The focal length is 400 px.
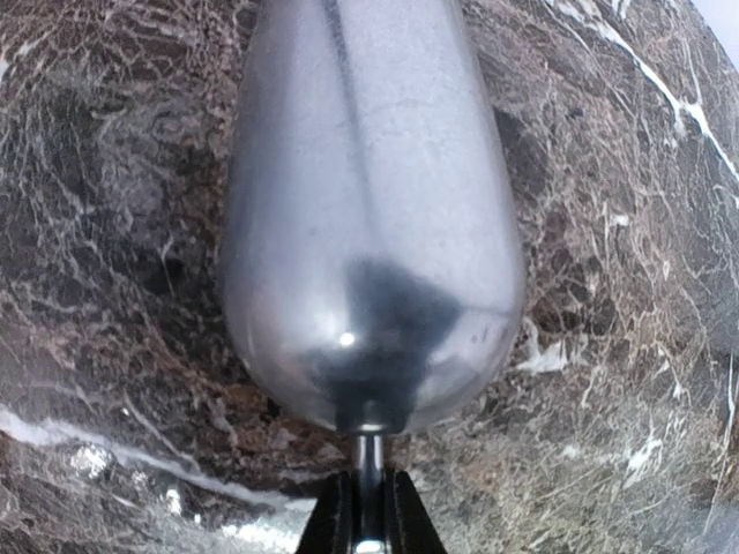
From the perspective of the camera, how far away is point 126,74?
0.075 m

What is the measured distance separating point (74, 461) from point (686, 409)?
0.800 feet

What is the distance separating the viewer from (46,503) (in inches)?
2.95

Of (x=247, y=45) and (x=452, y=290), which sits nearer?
(x=452, y=290)

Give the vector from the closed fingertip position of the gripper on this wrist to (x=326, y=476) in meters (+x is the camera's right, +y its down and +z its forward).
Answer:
(-0.011, -0.002, 0.003)

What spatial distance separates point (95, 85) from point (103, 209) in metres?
0.031

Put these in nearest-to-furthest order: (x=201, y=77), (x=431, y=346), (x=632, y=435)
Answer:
(x=431, y=346)
(x=201, y=77)
(x=632, y=435)

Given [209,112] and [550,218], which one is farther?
[550,218]

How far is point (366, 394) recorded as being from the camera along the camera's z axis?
6.0 cm

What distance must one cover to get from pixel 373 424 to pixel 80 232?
76mm

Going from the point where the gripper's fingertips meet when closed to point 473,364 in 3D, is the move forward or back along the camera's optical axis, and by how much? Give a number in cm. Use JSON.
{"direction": "back", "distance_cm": 2.9}

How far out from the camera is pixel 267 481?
91mm

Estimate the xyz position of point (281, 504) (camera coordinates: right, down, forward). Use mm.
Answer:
(-21, 60, 92)

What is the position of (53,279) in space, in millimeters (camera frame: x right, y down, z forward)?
(-72, 0, 74)

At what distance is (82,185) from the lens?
2.95 inches

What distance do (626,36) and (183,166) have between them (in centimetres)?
16.9

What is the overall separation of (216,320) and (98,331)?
30mm

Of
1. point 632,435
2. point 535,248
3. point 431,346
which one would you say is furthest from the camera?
point 632,435

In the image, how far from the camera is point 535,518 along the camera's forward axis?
0.385ft

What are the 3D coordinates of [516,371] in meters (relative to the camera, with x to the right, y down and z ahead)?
(0.046, 0.027, 0.108)

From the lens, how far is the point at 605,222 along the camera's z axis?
11.4 cm

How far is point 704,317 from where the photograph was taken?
13.9 cm

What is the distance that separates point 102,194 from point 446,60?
3.10 inches

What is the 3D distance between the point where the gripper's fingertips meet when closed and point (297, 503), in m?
0.020

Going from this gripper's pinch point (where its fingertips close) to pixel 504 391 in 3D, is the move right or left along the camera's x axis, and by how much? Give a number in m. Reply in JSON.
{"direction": "right", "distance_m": 0.040}

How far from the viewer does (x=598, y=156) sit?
111 mm
